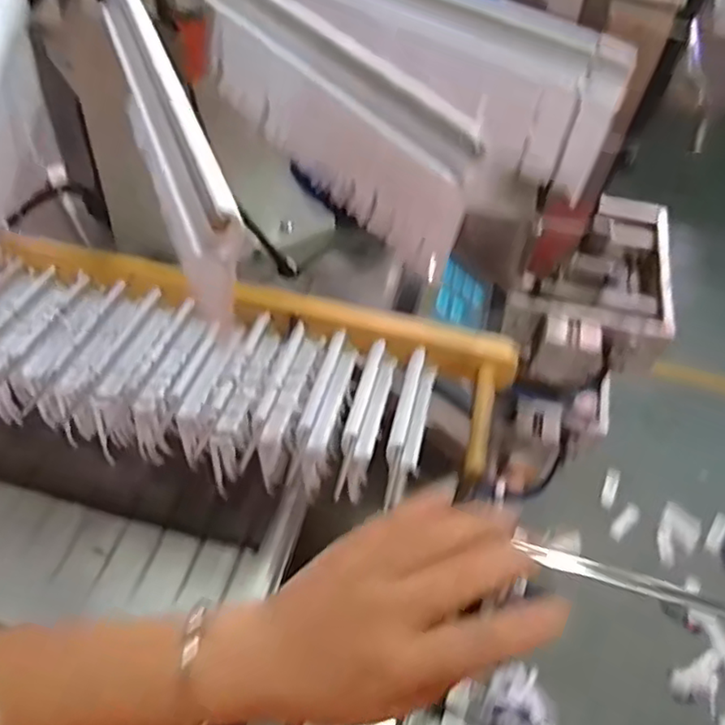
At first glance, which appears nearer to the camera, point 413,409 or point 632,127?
point 413,409

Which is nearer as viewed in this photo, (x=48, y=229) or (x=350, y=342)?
(x=350, y=342)

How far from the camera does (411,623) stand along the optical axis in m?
0.272

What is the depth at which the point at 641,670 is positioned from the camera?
1.275m

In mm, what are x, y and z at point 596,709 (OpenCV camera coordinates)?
(463, 697, 1307)

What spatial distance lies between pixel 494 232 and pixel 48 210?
48.9 cm

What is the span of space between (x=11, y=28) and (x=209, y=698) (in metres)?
0.331

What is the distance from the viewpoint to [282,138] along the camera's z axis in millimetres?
370

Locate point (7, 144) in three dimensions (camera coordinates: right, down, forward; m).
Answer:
(-0.374, -0.228, 0.652)

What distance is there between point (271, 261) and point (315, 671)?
1.533 feet

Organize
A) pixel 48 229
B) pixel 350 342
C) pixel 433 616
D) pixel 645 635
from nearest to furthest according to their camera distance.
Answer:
pixel 433 616
pixel 350 342
pixel 48 229
pixel 645 635

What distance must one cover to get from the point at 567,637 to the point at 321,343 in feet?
3.877

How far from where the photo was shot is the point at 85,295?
0.459m

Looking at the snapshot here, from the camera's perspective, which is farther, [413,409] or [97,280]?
[97,280]

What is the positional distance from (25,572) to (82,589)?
0.153ft

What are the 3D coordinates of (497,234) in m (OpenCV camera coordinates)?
(0.152, -0.145, 0.761)

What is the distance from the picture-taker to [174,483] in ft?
1.553

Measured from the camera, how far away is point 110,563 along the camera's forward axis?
1.478ft

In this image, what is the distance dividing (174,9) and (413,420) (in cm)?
28.7

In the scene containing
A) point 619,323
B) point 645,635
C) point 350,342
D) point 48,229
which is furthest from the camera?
point 645,635

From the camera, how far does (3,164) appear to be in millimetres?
654

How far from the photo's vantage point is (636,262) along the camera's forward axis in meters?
1.013

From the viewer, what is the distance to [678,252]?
2.617 meters
